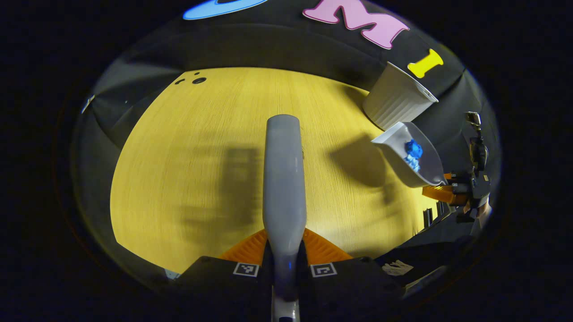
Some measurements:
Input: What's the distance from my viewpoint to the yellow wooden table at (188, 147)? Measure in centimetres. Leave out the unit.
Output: 20.9
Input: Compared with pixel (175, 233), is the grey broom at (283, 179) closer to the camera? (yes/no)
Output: Yes
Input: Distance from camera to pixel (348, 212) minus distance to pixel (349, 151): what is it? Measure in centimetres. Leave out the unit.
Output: -6.6
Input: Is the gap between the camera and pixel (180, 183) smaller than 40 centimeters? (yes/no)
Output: Yes
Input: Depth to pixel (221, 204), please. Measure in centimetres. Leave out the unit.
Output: 18.3
